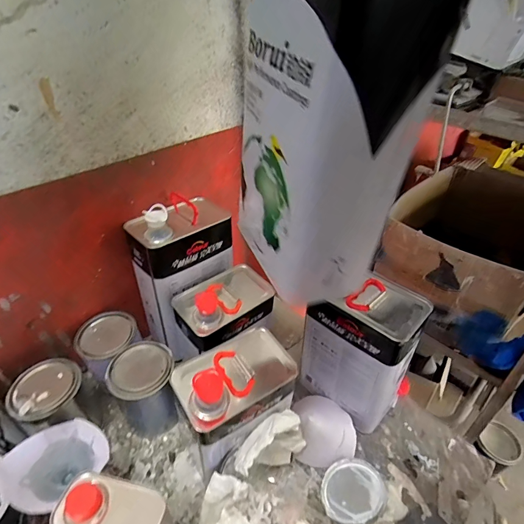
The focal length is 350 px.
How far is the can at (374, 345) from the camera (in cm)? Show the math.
Opposite edges: (413, 292), (357, 431)
Actual size ≈ 25.9 cm
Size in pixels = √((413 − 357)² + (431 − 292)²) = 150 px
Distance from the camera = focal length × actual size ÷ size in pixels = 350 × 25.9 ÷ 150 = 60.4 cm
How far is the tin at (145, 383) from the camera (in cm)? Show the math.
Opposite edges: (143, 340), (143, 436)
Actual size ≈ 17.0 cm
Size in pixels = 436 − 340 = 96 px
Distance from the camera = focal length × actual size ÷ size in pixels = 350 × 17.0 ÷ 96 = 62.0 cm
